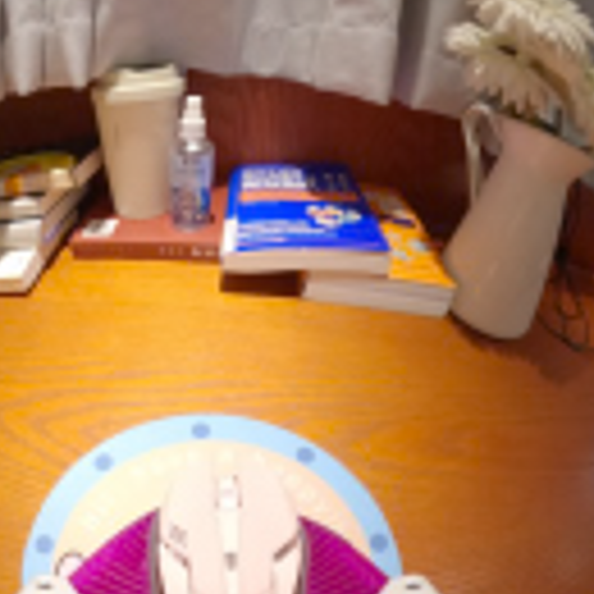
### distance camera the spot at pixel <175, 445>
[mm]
The spot at pixel <175, 445> sits about 232 millimetres away.

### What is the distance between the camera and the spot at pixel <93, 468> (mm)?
207 millimetres from the camera.

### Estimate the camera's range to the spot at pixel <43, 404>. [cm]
Close to 23 centimetres.

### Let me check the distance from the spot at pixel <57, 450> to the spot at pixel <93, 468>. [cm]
approx 3 centimetres

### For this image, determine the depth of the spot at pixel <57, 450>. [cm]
Somewhere near 21 centimetres.

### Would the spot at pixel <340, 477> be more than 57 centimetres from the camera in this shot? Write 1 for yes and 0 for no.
0

